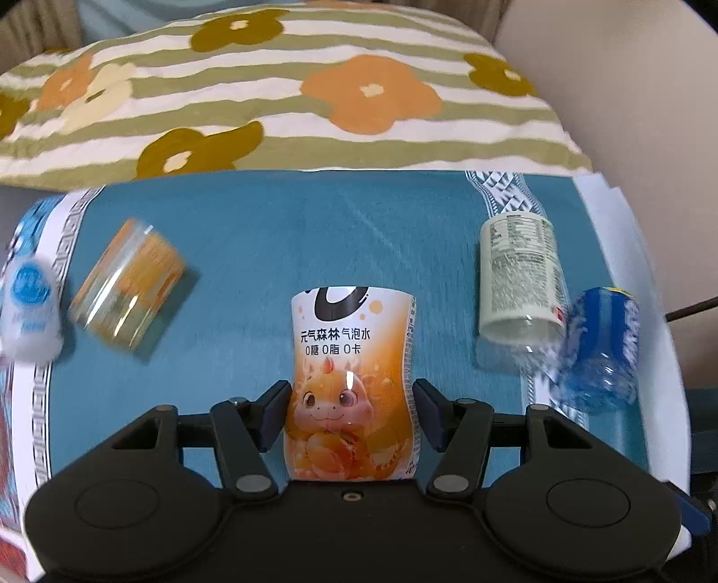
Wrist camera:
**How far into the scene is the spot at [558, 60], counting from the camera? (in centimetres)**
64.7

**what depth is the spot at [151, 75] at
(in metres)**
0.556

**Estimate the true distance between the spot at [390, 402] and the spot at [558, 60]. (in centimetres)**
112.8

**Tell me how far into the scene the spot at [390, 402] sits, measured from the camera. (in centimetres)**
12.2

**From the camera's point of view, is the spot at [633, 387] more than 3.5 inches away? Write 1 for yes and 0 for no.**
1

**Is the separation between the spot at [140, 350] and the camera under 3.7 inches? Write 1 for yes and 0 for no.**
0

